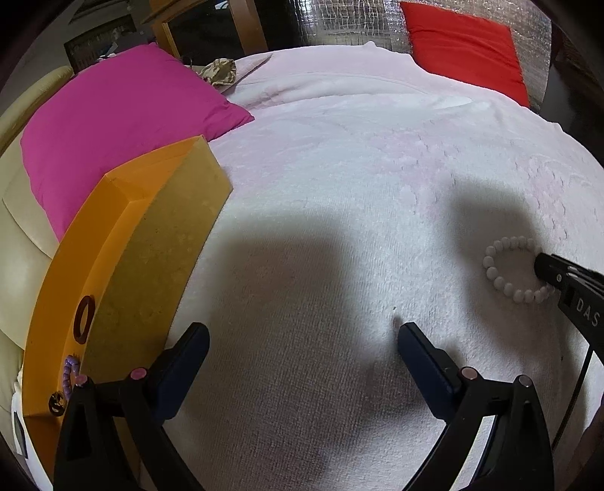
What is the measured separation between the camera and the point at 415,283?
0.405 feet

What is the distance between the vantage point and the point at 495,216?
0.13 m

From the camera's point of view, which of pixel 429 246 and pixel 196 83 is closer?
pixel 429 246

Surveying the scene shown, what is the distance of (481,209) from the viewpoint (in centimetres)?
14.1

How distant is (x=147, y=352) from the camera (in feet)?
0.38

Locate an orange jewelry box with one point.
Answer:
(113, 264)

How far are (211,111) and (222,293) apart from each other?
303 mm

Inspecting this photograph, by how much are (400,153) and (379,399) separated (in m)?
0.20

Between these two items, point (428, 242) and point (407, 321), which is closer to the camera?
point (407, 321)

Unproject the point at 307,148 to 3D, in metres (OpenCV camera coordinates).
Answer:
(0.006, -0.112, 0.217)

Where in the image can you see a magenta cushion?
(113,125)

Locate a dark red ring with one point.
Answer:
(84, 315)

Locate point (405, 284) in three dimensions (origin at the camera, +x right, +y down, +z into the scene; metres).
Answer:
(0.060, 0.015, 0.124)

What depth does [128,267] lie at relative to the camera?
4.10 inches

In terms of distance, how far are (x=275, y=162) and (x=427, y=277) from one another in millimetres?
171

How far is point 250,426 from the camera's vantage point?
9.6 centimetres

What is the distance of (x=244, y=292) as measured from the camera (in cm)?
14.0

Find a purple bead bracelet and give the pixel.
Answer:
(68, 371)

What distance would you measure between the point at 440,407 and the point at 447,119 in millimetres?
320

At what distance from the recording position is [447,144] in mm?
188

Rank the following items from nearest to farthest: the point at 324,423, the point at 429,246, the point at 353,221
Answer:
1. the point at 324,423
2. the point at 429,246
3. the point at 353,221
